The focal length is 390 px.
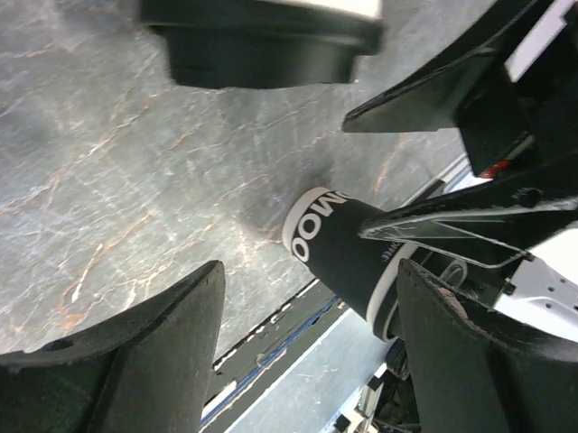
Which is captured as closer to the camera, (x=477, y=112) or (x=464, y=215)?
(x=464, y=215)

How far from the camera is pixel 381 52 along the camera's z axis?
296 mm

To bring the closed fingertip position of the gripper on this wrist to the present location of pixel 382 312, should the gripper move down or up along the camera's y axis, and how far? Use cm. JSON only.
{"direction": "down", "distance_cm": 4.3}

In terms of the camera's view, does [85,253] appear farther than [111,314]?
No

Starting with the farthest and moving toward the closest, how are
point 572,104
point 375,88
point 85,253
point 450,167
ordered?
point 450,167 → point 375,88 → point 85,253 → point 572,104

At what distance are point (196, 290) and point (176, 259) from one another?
0.446ft

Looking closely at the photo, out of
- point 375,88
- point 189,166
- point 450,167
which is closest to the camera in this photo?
point 189,166

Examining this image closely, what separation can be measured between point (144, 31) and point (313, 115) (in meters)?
0.132

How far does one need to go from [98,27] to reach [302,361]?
41.6cm

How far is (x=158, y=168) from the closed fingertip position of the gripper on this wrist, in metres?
0.101

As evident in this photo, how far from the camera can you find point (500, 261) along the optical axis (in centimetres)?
20.6

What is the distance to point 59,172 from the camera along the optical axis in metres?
0.168

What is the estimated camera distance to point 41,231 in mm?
175

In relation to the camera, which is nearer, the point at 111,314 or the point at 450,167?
the point at 111,314

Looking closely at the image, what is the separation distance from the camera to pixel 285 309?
1.256 feet

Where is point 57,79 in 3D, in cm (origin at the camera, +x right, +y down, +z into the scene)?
(-8.7, -5.1, 15.2)

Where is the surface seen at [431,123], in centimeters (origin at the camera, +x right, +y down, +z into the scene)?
(8.8, -5.8, 23.7)

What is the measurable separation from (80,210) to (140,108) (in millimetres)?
54

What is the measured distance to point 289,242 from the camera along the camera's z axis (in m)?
0.309

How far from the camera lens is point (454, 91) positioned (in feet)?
0.701

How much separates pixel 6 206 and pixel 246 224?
0.142 metres

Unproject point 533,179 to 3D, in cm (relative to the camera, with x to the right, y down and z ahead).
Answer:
(10.2, -1.6, 15.6)

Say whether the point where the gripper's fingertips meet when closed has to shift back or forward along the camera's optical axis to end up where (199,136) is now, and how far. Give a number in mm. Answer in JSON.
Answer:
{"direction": "forward", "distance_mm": 62}

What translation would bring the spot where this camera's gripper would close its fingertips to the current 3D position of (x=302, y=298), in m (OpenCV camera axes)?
(0.007, 0.064, 0.249)

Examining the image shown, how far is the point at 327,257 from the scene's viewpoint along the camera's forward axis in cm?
27.9

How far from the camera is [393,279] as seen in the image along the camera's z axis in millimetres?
241

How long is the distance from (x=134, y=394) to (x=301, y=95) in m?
0.214
